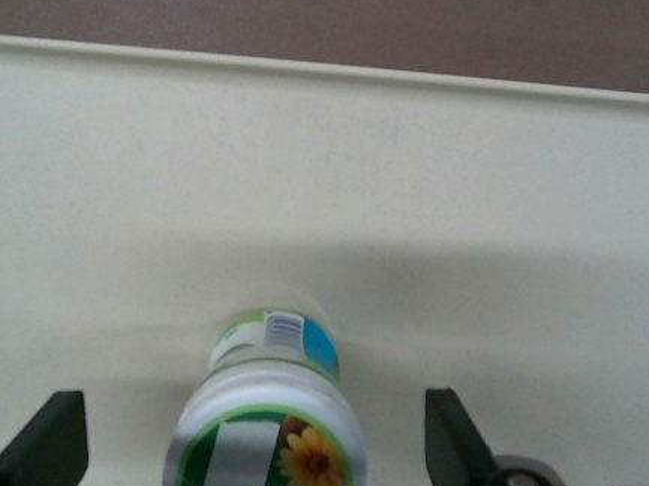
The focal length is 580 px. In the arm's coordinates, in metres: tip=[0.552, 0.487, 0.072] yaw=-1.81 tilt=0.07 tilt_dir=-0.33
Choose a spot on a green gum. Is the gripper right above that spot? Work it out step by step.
Green gum: pixel (266, 450)
Going straight down, the gripper lands at: (258, 394)
Offset right in the picture ≈ 0.002 m
Offset up in the picture ≈ -0.012 m
Picture right, in the arm's axes = (cos(yaw), sin(yaw)) = (cos(-1.81), sin(-1.81)) = (-0.237, -0.972)
Picture up, in the arm's axes = (-sin(yaw), cos(yaw)) = (0.972, -0.237)
Move = offset right · picture right + offset up · picture up = 0.002 · (-0.237, -0.972) + (-0.012) · (0.972, -0.237) = (-0.012, 0.001) m
New position = tip + move = (0.552, 0.487) + (-0.012, 0.001) = (0.540, 0.488) m
Distance to move = √((-0.012)² + 0.001²) = 0.012 m
Lined up (within 0.02 m)? 0.012 < 0.02, so yes
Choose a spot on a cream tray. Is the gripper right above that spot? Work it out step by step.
Cream tray: pixel (35, 210)
Going straight down, the gripper lands at: (258, 394)
Offset right in the picture ≈ -0.092 m
Offset up in the picture ≈ 0.045 m
Picture right, in the arm's axes = (cos(yaw), sin(yaw)) = (cos(-1.81), sin(-1.81)) = (-0.237, -0.972)
Picture up, in the arm's axes = (-sin(yaw), cos(yaw)) = (0.972, -0.237)
Move = offset right · picture right + offset up · picture up = -0.092 · (-0.237, -0.972) + 0.045 · (0.972, -0.237) = (0.066, 0.079) m
New position = tip + move = (0.552, 0.487) + (0.066, 0.079) = (0.618, 0.566) m
Distance to move = √(0.066² + 0.079²) = 0.103 m
Lined up (within 0.02 m)? 0.103 ≥ 0.02, so no
